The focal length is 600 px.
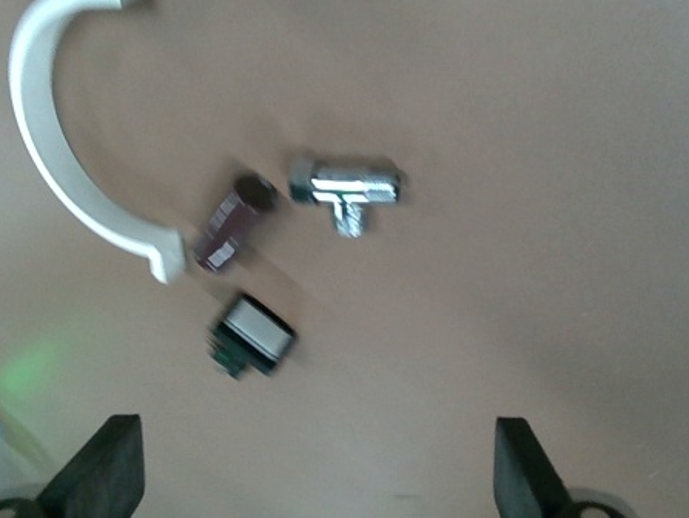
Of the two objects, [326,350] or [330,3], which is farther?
[326,350]

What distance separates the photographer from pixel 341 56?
11.72 inches

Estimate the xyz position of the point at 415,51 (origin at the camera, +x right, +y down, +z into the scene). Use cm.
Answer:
(3.5, -10.1, 28.5)

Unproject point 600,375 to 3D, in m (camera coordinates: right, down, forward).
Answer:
(0.149, 0.068, 0.348)

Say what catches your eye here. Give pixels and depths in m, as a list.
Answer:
- display module (252, 338): 0.387 m
- metal fitting (342, 182): 0.313 m
- white curved clamp (51, 141): 0.376 m

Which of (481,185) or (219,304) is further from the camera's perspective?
(219,304)

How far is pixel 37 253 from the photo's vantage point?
45.1 cm

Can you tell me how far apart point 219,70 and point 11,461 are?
518mm

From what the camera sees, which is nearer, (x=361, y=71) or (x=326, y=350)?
(x=361, y=71)

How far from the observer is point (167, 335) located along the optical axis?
0.452 meters

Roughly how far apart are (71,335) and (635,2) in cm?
45.6

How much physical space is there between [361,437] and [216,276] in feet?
0.518

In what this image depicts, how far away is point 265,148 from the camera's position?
34.1 cm

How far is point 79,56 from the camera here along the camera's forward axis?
348 mm

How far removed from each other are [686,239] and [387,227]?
0.504 feet

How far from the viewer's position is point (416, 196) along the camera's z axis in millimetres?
325

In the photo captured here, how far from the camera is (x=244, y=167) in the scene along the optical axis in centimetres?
35.2

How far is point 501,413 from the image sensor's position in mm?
388
